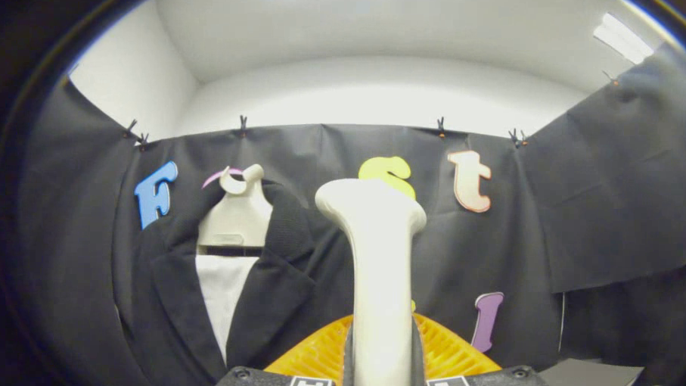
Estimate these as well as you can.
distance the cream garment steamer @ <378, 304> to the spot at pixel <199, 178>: 95.9 cm
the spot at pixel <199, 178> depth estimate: 84.5 cm
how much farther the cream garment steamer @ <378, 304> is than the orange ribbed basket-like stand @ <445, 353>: 2.9 cm
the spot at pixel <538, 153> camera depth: 74.0 cm
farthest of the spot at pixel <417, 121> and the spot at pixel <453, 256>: the spot at pixel <417, 121>
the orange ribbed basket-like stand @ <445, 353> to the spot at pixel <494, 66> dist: 277.2 cm
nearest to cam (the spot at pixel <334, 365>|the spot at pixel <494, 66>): the spot at pixel <334, 365>
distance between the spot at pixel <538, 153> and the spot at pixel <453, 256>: 61.3 cm
